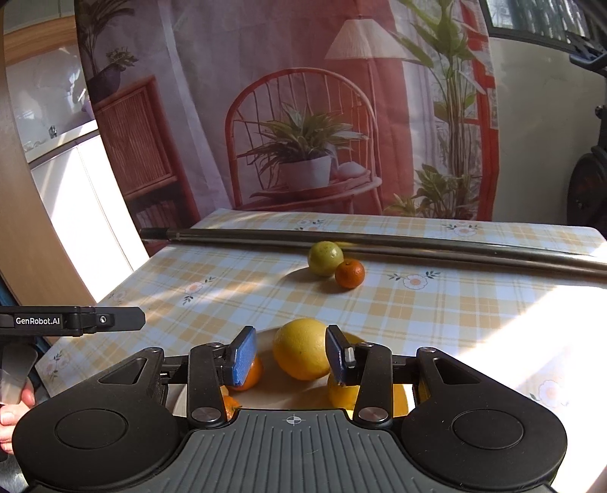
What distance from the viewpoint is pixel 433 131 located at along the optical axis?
70.7 centimetres

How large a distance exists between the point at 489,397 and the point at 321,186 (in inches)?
29.54

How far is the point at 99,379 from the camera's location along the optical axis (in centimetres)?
6.1

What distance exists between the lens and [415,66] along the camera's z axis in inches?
23.45

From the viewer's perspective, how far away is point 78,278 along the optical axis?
98.2 centimetres

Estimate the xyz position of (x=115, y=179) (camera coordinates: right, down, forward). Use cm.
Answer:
(-49.2, -23.8, 66.0)

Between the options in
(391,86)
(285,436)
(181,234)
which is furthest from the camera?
(391,86)

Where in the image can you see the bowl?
(182, 402)

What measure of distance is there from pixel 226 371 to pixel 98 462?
61mm

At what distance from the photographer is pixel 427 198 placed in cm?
82.5

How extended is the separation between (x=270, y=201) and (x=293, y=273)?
0.42m

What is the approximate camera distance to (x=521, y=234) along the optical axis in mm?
357

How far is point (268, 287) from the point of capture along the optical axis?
391 millimetres

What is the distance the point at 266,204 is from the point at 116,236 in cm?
87.1

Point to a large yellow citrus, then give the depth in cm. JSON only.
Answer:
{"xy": [302, 355], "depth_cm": 22.2}

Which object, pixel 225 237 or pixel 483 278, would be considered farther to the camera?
pixel 225 237

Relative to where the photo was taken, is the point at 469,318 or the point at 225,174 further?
the point at 225,174

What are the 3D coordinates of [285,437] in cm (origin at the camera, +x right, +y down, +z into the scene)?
(-0.1, 3.5, 5.0)

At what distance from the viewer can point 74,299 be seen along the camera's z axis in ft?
3.16
